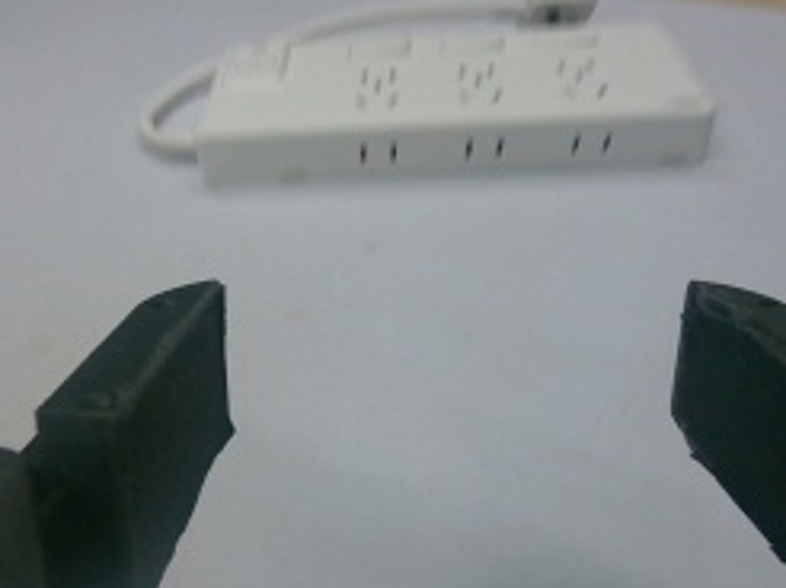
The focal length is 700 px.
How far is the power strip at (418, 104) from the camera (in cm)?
29.2
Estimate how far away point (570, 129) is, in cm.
28.2
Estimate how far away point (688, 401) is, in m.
0.095
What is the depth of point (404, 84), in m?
0.305
